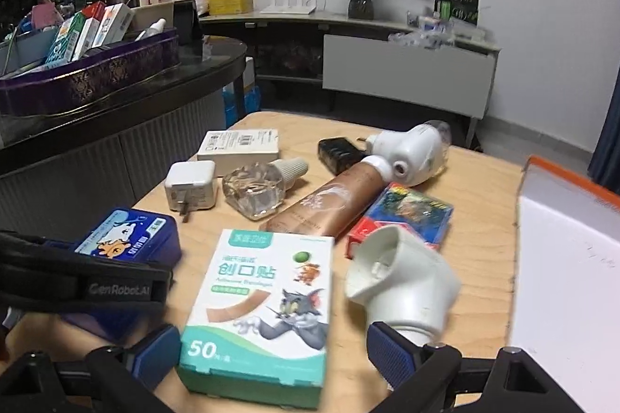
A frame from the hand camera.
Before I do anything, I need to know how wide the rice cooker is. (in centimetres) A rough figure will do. The camera can't see the rice cooker from here.
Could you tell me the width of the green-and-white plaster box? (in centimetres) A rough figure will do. 7 centimetres
